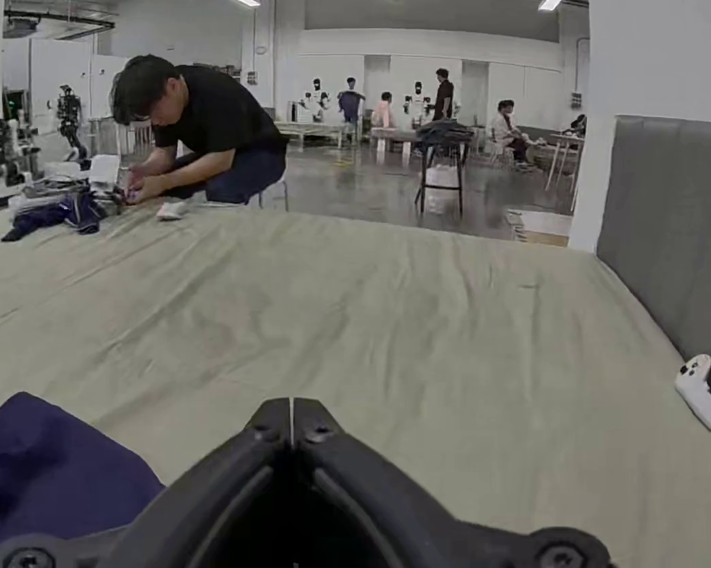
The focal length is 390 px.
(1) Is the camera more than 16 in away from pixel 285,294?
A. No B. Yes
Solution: B.
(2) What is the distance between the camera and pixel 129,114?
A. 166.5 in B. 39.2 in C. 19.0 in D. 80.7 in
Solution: B.
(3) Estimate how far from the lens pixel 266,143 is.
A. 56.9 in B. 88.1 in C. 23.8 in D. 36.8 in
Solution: A.
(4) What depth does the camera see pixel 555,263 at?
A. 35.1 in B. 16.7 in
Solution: A.
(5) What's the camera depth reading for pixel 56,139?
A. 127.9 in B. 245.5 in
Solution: A.
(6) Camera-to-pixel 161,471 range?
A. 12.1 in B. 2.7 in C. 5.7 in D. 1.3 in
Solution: A.
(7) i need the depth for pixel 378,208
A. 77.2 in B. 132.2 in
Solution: B.
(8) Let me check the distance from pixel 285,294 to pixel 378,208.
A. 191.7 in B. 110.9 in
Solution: B.
